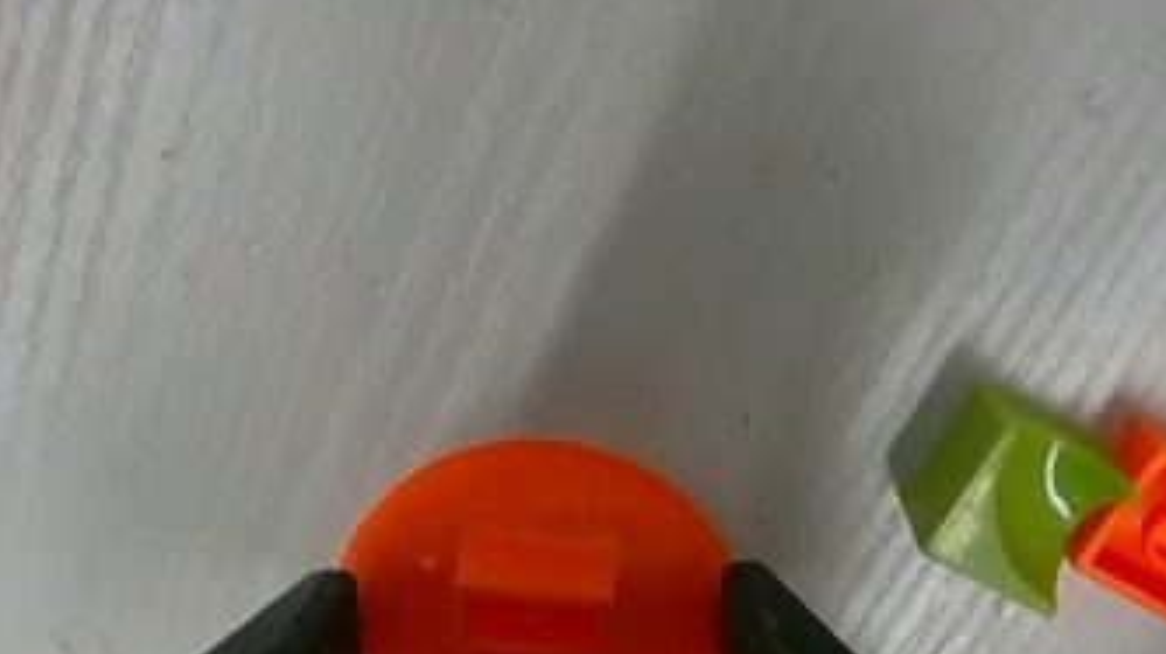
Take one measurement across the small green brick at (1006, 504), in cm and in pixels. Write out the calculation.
True size ≈ 1.8 cm
Opposite edges: (963, 570), (1061, 421)
Size in the image = √((1061 − 963)² + (570 − 421)²) = 178 px
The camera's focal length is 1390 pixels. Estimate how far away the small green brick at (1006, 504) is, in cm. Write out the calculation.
Depth = focal length × true size / size in the image = 1390 × 1.8 / 178 = 14.1 cm
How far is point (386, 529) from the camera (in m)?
0.147
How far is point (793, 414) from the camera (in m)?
0.146
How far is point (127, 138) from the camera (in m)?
0.139
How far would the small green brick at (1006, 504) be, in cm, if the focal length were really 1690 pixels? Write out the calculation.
Depth = focal length × true size / size in the image = 1690 × 1.8 / 178 = 17.1 cm
